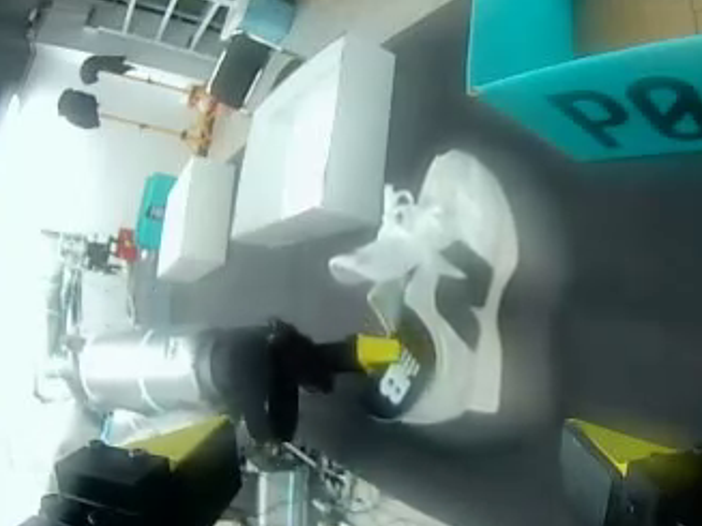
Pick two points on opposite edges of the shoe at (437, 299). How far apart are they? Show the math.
Physical size ≈ 22.3 cm
Opposite edges: (409, 198), (469, 409)
Size in the image = √((469 − 409)² + (409 − 198)²) = 219 px
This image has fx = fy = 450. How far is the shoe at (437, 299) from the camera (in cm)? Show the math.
Distance = focal length × physical size / size in the image = 450 × 22.3 / 219 = 45.8 cm
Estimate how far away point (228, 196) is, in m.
1.264
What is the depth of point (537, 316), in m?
0.424
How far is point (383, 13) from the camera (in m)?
2.214
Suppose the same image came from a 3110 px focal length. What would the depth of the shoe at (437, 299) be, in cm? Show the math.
Distance = focal length × physical size / size in the image = 3110 × 22.3 / 219 = 316.7 cm
